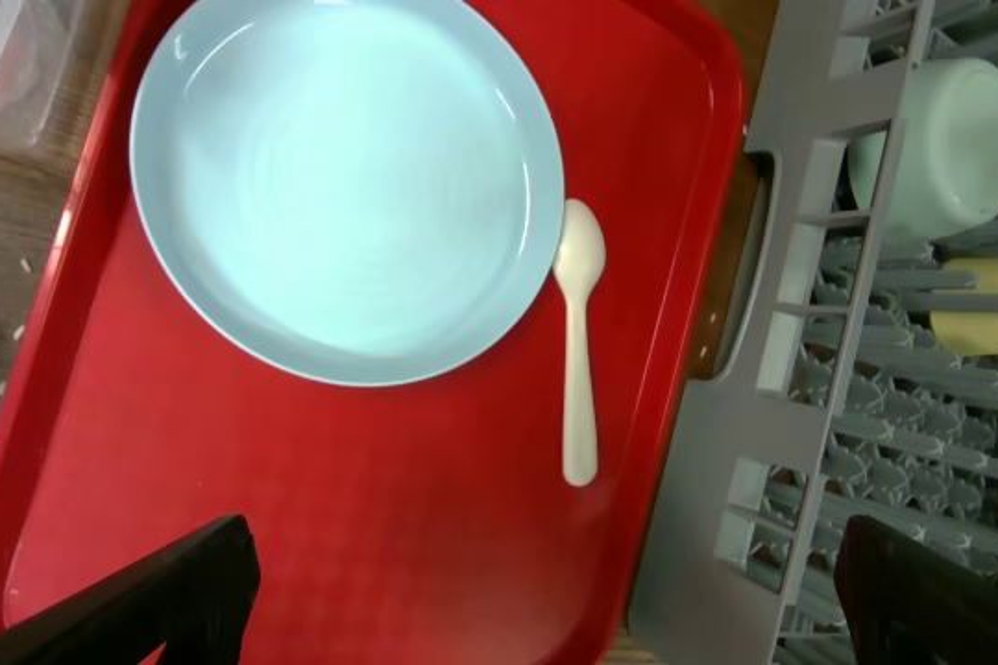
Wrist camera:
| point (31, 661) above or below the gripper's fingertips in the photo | below |
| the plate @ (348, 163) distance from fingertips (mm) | 233 |
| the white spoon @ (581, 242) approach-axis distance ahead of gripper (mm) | 243 |
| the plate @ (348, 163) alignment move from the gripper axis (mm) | left 93, up 22 |
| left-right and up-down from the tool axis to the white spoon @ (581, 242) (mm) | right 16, down 26 |
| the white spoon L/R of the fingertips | right |
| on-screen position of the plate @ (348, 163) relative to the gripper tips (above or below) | above |
